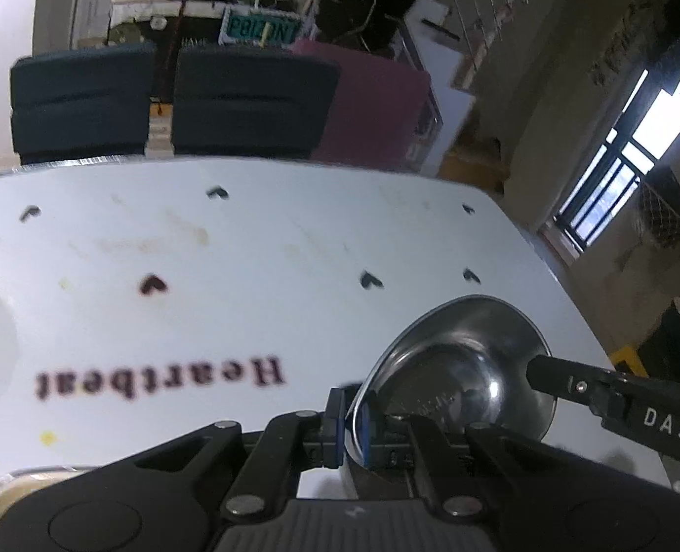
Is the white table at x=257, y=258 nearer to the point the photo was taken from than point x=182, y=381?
no
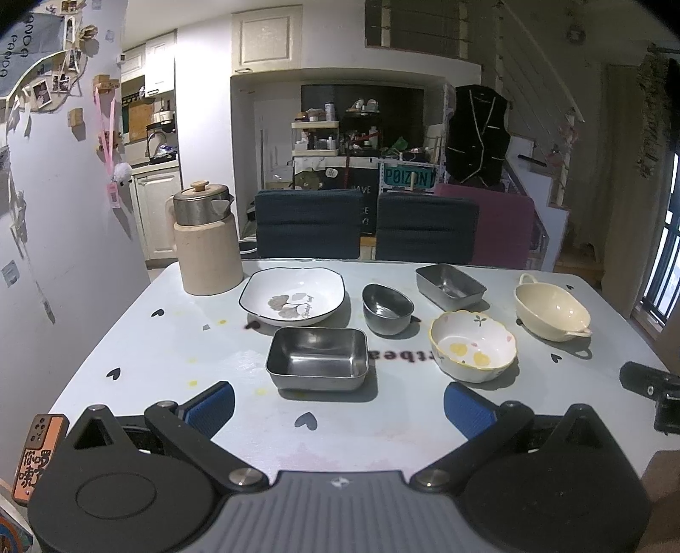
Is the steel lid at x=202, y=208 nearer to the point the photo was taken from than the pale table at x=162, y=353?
no
